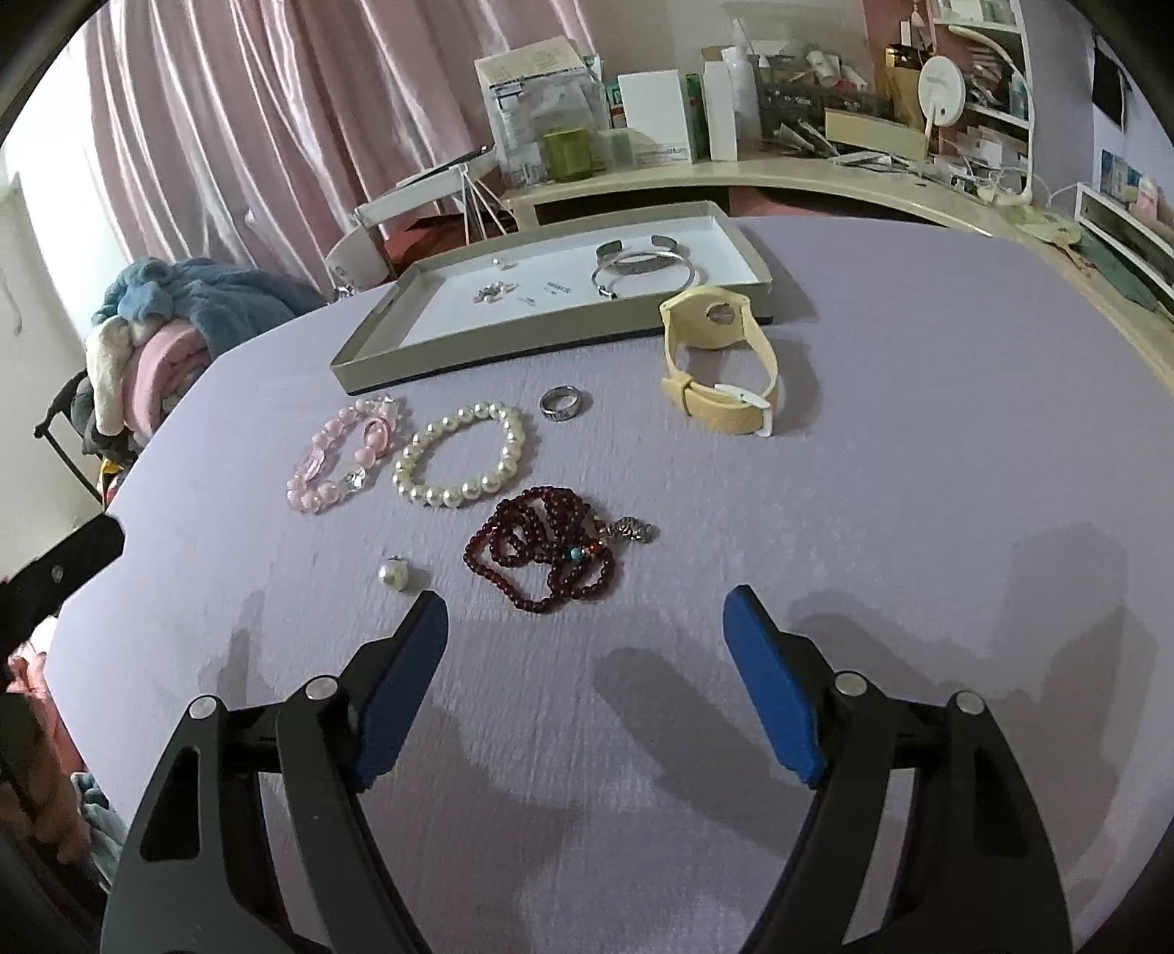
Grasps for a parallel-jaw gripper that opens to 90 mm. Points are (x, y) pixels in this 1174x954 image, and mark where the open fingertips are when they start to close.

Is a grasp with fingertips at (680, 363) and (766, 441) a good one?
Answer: No

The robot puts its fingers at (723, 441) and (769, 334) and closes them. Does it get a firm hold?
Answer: Yes

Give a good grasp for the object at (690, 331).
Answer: [[641, 376], [794, 374]]

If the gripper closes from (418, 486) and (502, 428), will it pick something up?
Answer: No

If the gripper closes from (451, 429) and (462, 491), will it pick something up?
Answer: No

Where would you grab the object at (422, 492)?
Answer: [[385, 503], [536, 411]]

